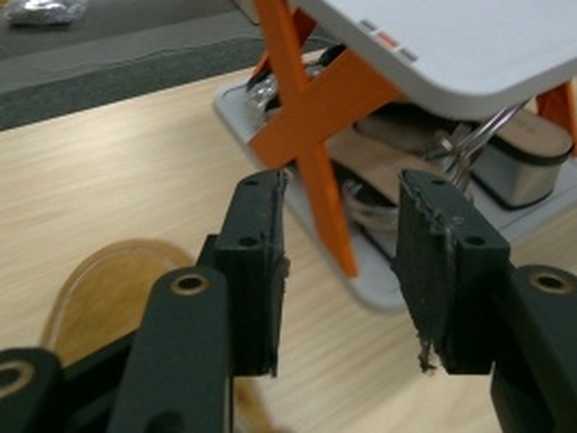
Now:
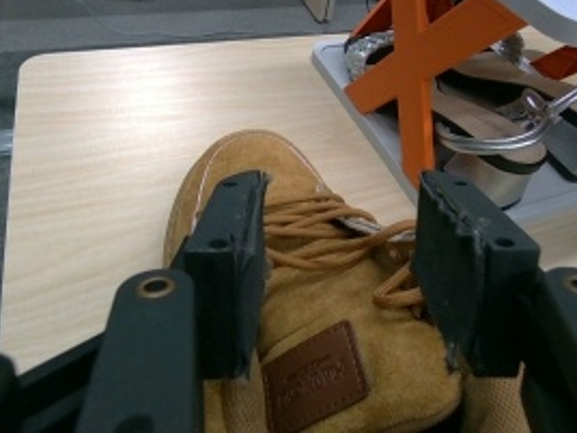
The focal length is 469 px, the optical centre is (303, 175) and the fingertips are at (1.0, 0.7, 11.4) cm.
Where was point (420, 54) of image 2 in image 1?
[308, 116]
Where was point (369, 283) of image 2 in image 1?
out of view
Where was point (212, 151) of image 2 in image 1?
[74, 278]
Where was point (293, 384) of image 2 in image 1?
out of view
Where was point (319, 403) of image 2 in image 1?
out of view
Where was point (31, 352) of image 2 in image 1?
out of view
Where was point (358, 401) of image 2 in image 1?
out of view
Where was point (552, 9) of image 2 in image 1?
[425, 77]
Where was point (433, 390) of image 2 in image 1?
out of view
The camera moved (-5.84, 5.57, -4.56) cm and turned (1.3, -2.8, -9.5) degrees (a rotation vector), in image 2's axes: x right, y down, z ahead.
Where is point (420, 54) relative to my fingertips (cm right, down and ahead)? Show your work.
In image 1: (308, 116)
Lens distortion: small
With the camera's turn undone = (308, 116) rotated by (-1.3, 2.8, 9.5) degrees = (340, 130)
Parallax in x = 340 - 420 = -80 px
Pixels from centre = 340 - 303 = 37 px
Depth = (focal length × move right - pixels from centre × move ahead) / parallax = (469 × (-5.84) - 37 × (-4.56)) / (-80) = (-2738.96 - (-168.72)) / (-80) = -2570.24 / (-80) = 32.1 cm
Right of the camera = (x - centre x) × depth / focal length = (420 - 303) × 32.1 / 469 = 8.0 cm
Down from the camera = (y - centre y) × depth / focal length = (54 - 175) × 32.1 / 469 = -8.3 cm
From the fingertips = (right, down, depth) - fingertips = (8.0, -8.3, 32.1) - (1.0, 0.7, 11.4) = (7.0, -9.0, 20.7) cm
Between the fingers? no
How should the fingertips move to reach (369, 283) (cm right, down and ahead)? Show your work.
In image 1: out of view, so can't triangulate
Estimated depth ≈ 18.8 cm
Right of the camera = (x - centre x) × depth / focal length = (369 - 303) × 18.8 / 469 = 2.6 cm
Down from the camera = (y - centre y) × depth / focal length = (283 - 175) × 18.8 / 469 = 4.3 cm
From the fingertips = (right, down, depth) - fingertips = (2.6, 4.3, 18.8) - (1.0, 0.7, 11.4) = (1.6, 3.6, 7.4) cm
Between the fingers? no
